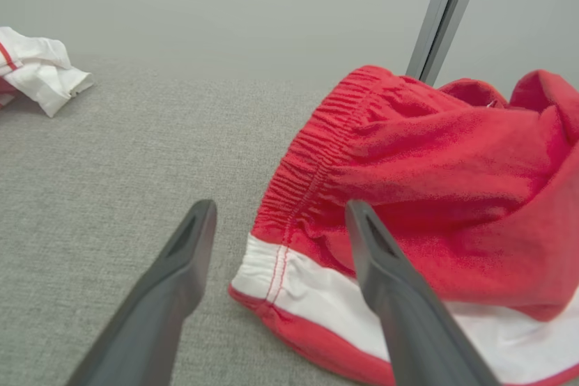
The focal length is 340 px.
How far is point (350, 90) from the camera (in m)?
0.14
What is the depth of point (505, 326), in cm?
14.8
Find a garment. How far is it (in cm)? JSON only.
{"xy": [554, 261], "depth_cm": 12.8}
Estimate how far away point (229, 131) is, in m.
0.25
